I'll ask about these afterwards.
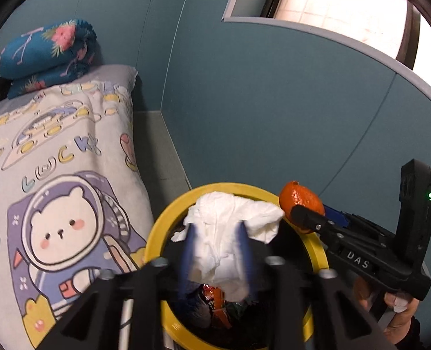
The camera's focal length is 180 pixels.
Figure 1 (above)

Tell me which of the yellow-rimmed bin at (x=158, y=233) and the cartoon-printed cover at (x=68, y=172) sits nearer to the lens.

the yellow-rimmed bin

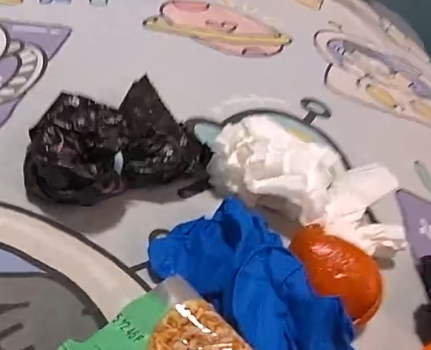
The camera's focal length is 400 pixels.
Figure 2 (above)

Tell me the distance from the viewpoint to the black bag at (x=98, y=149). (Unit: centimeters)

19.7cm

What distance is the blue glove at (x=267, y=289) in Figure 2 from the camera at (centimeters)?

18.1cm

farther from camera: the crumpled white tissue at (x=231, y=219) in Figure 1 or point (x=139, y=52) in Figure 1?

point (x=139, y=52) in Figure 1

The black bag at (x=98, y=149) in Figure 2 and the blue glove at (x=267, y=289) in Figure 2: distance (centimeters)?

10.8cm

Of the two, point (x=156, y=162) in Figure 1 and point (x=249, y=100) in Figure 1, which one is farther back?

point (x=156, y=162) in Figure 1

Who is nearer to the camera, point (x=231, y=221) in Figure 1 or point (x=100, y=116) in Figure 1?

point (x=231, y=221) in Figure 1

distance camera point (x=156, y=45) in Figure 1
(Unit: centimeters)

110.7cm

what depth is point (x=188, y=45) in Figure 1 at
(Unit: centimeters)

87.9cm

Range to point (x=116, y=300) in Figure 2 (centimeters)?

17.5cm

